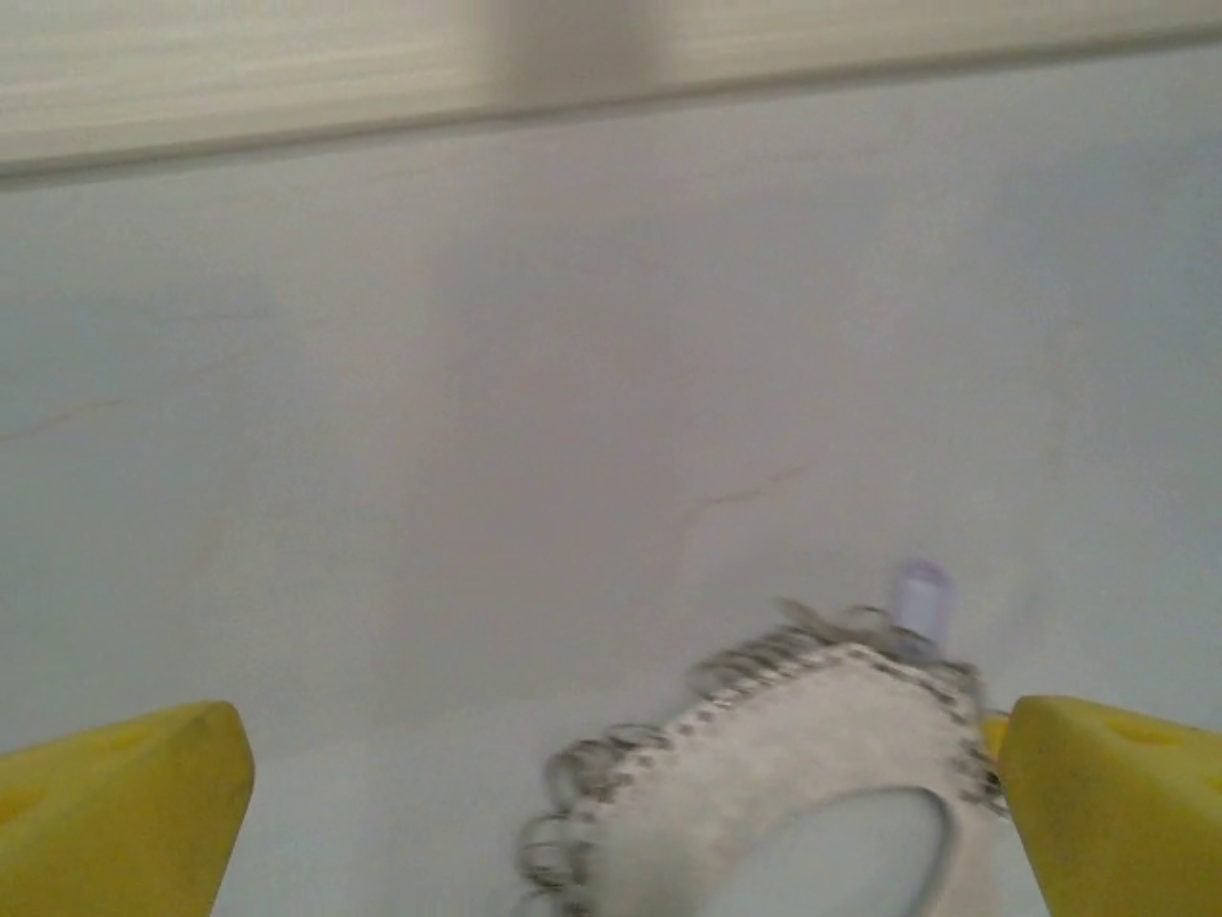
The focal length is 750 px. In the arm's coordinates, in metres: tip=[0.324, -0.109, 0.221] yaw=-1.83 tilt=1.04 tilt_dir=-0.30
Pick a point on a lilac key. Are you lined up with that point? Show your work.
Lilac key: pixel (921, 597)
Where the gripper would land if lowered straight down: (584, 879)
Gap right in the picture ≈ 0.146 m
Gap up in the picture ≈ 0.109 m
Picture right, in the arm's axes = (cos(yaw), sin(yaw)) = (cos(-1.83), sin(-1.83)) = (-0.256, -0.967)
Picture up, in the arm's axes = (-sin(yaw), cos(yaw)) = (0.967, -0.256)
Move = gap right * picture right + gap up * picture up = 0.146 * (-0.256, -0.967) + 0.109 * (0.967, -0.256) = (0.068, -0.169) m
Goal = tip + move = (0.324, -0.109) + (0.068, -0.169) = (0.392, -0.278) m
Length of the move = sqrt(0.068^2 + (-0.169)^2) = 0.182 m
Lined up (within 0.02 m)? 0.182 >= 0.02, so no
